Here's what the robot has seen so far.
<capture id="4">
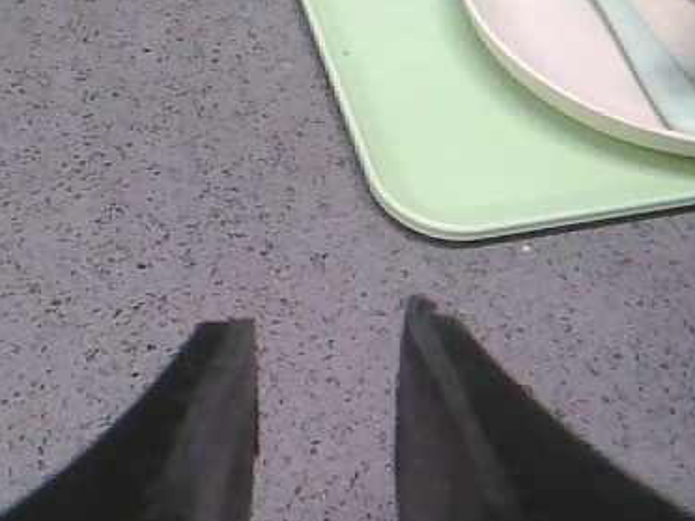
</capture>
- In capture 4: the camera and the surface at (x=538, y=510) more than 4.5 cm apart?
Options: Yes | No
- Yes
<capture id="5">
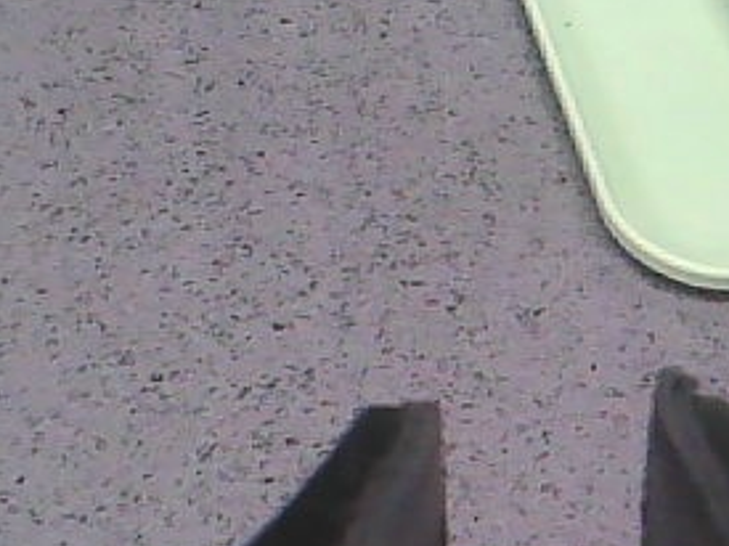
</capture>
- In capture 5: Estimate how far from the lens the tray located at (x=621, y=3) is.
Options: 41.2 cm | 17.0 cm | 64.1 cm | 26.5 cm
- 41.2 cm
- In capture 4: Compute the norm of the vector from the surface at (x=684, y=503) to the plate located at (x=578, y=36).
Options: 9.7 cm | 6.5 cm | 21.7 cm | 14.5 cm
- 21.7 cm
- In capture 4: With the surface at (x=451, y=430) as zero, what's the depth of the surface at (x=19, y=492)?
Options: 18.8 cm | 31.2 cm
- 18.8 cm
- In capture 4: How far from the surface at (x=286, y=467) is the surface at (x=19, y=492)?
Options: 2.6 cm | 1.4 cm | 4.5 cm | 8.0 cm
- 8.0 cm
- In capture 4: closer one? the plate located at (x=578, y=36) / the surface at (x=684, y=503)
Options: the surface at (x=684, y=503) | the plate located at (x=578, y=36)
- the surface at (x=684, y=503)
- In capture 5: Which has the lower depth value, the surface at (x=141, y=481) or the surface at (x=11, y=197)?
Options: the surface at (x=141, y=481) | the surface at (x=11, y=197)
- the surface at (x=141, y=481)
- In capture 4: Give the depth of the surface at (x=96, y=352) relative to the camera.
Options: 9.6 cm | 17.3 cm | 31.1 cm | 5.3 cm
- 31.1 cm
